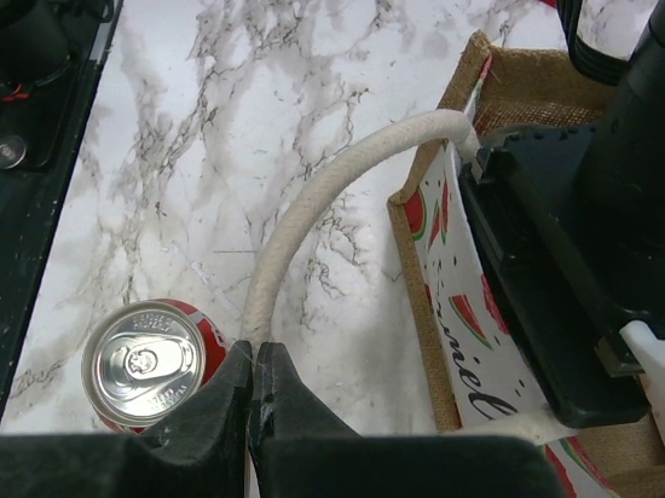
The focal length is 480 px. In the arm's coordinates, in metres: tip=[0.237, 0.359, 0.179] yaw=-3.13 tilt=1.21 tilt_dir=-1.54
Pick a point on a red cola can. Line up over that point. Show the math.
Red cola can: pixel (152, 351)
Going straight down, the gripper lands at: (280, 404)
Gap right in the picture ≈ -0.049 m
Gap up in the picture ≈ 0.012 m
Picture right, in the arm's axes = (cos(yaw), sin(yaw)) = (cos(-3.13), sin(-3.13)) = (-1.000, -0.012)
Picture up, in the arm's axes = (-sin(yaw), cos(yaw)) = (0.012, -1.000)
Move = gap right × picture right + gap up × picture up = -0.049 × (-1.000, -0.012) + 0.012 × (0.012, -1.000) = (0.049, -0.011) m
Goal = tip + move = (0.237, 0.359) + (0.049, -0.011) = (0.286, 0.348) m
Distance to move = √(0.049² + (-0.011)²) = 0.050 m
Lined up already (within 0.02 m)? 0.050 ≥ 0.02, so no
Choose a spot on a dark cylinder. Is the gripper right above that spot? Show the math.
Dark cylinder: pixel (620, 178)
Going straight down, the gripper lands at: (280, 404)
Gap right in the picture ≈ 0.097 m
Gap up in the picture ≈ 0.035 m
Picture right, in the arm's axes = (cos(yaw), sin(yaw)) = (cos(-3.13), sin(-3.13)) = (-1.000, -0.012)
Picture up, in the arm's axes = (-sin(yaw), cos(yaw)) = (0.012, -1.000)
Move = gap right × picture right + gap up × picture up = 0.097 × (-1.000, -0.012) + 0.035 × (0.012, -1.000) = (-0.097, -0.036) m
Goal = tip + move = (0.237, 0.359) + (-0.097, -0.036) = (0.140, 0.323) m
Distance to move = √((-0.097)² + (-0.036)²) = 0.103 m
Lined up (within 0.02 m)? 0.103 ≥ 0.02, so no
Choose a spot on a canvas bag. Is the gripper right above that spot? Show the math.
Canvas bag: pixel (454, 299)
Going straight down, the gripper lands at: (280, 404)
Gap right in the picture ≈ 0.081 m
Gap up in the picture ≈ 0.033 m
Picture right, in the arm's axes = (cos(yaw), sin(yaw)) = (cos(-3.13), sin(-3.13)) = (-1.000, -0.012)
Picture up, in the arm's axes = (-sin(yaw), cos(yaw)) = (0.012, -1.000)
Move = gap right × picture right + gap up × picture up = 0.081 × (-1.000, -0.012) + 0.033 × (0.012, -1.000) = (-0.081, -0.034) m
Goal = tip + move = (0.237, 0.359) + (-0.081, -0.034) = (0.156, 0.325) m
Distance to move = √((-0.081)² + (-0.034)²) = 0.088 m
Lined up (within 0.02 m)? 0.088 ≥ 0.02, so no
